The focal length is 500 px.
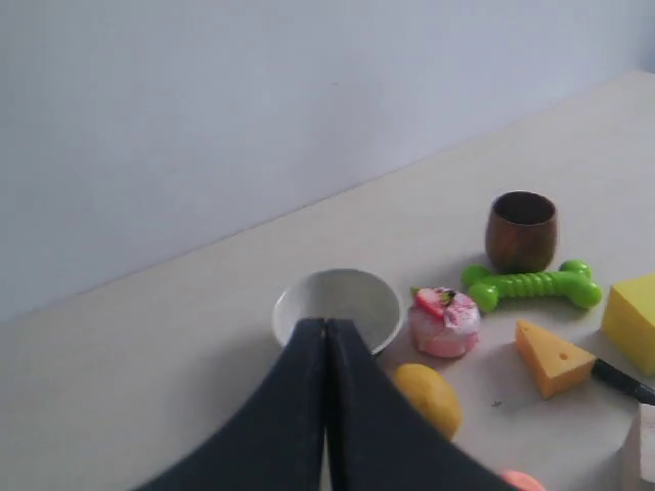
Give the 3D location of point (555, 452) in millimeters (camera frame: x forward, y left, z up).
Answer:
(400, -180, -181)

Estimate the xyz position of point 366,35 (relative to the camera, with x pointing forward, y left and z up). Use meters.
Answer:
(0.634, -0.052, 0.235)

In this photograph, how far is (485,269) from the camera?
0.540 metres

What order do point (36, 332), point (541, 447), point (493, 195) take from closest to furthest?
point (541, 447) < point (36, 332) < point (493, 195)

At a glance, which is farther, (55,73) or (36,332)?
(36,332)

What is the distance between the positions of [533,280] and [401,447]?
493mm

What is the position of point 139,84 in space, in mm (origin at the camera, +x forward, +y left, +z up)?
(532, 195, 145)

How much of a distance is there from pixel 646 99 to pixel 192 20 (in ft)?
2.477

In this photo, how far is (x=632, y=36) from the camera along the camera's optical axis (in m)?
0.891

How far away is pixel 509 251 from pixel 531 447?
0.196m

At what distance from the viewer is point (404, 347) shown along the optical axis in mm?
499

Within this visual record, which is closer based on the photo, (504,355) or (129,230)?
(504,355)

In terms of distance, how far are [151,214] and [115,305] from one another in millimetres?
116

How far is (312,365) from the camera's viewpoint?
92mm

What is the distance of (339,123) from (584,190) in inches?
13.31

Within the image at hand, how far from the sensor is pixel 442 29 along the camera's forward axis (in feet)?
2.255

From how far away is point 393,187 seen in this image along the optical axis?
73.9 centimetres

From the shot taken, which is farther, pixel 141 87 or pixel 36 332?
pixel 36 332

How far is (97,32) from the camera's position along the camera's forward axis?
48.9 centimetres

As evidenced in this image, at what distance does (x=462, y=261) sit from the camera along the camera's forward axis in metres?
0.591

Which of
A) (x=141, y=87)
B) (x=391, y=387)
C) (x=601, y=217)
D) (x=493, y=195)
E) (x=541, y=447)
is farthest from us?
(x=493, y=195)

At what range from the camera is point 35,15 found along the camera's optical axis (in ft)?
1.500
